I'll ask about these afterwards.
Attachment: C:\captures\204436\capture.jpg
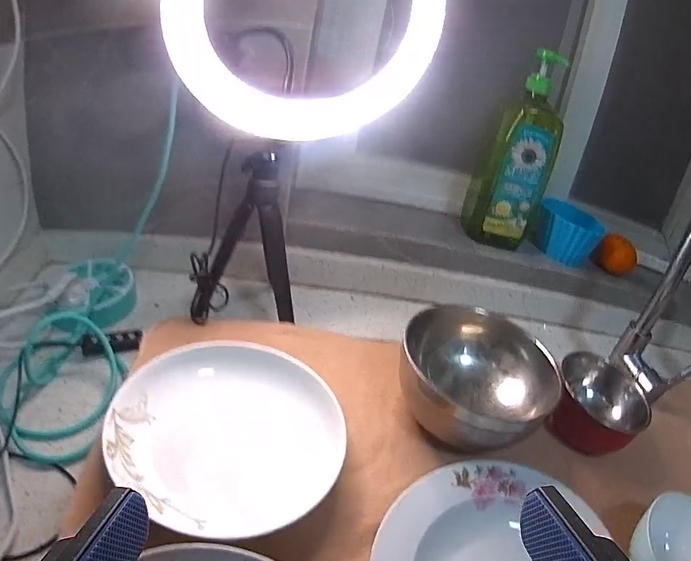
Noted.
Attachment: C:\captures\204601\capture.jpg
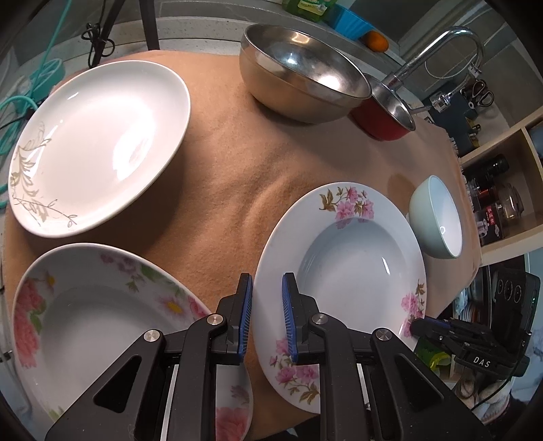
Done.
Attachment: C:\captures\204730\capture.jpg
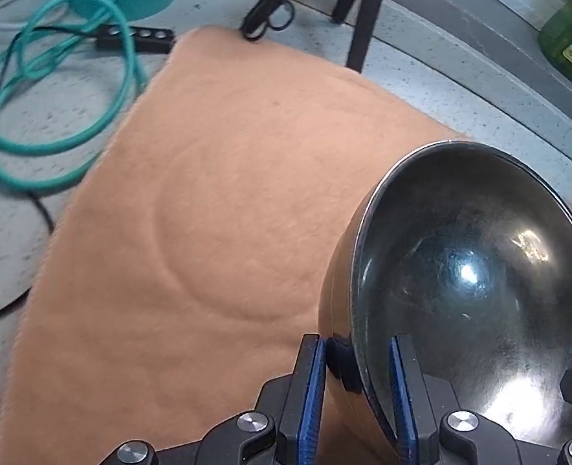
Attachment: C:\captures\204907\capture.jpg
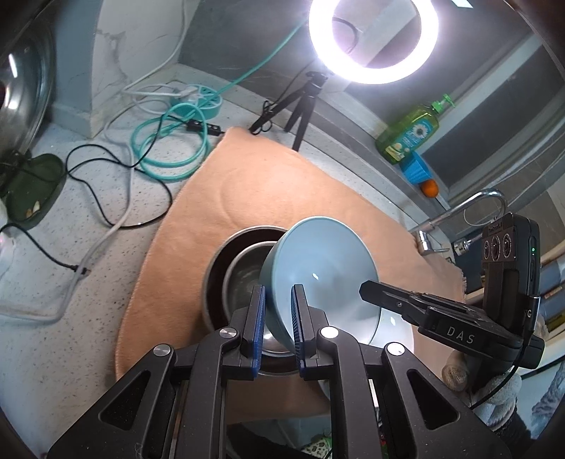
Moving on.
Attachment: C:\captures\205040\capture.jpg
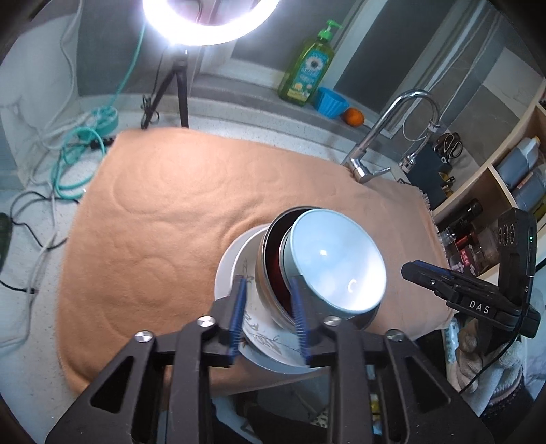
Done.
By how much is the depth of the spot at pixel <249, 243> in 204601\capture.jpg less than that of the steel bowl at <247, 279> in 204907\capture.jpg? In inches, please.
1.8 inches
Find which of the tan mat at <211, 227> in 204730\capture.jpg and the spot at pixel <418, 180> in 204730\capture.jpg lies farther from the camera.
the tan mat at <211, 227> in 204730\capture.jpg
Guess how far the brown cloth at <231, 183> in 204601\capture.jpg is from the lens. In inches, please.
roughly 6.1 inches
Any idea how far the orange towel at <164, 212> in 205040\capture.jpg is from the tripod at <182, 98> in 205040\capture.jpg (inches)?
roughly 9.3 inches
